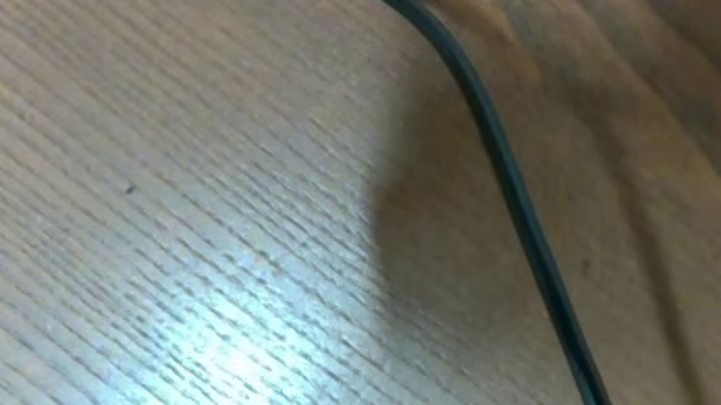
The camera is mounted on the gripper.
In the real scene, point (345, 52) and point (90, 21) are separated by 6.3 centimetres, point to point.
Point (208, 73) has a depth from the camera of 17.0 centimetres.
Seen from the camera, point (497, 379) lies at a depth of 16.6 centimetres.
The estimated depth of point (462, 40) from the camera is 16.1 centimetres.
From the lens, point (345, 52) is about 16.5 centimetres away.
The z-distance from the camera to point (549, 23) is 15.8 centimetres.
